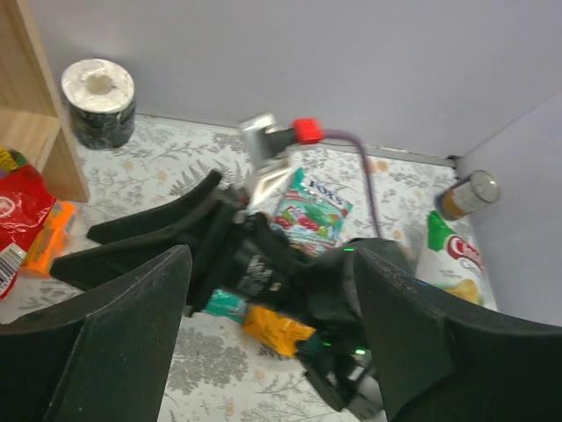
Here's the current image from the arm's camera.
Would nudging the orange packet at (47,246) a little to the right in the camera's view make the gap between the orange packet at (47,246) and the gripper larger or smaller? Format: JSON
Answer:
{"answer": "smaller"}
If arms enter from the left and right edges of the photo and the nearer arm always does the grasp, should the left arm take the red bag at (26,201)? Format: JSON
Answer:
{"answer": "yes"}
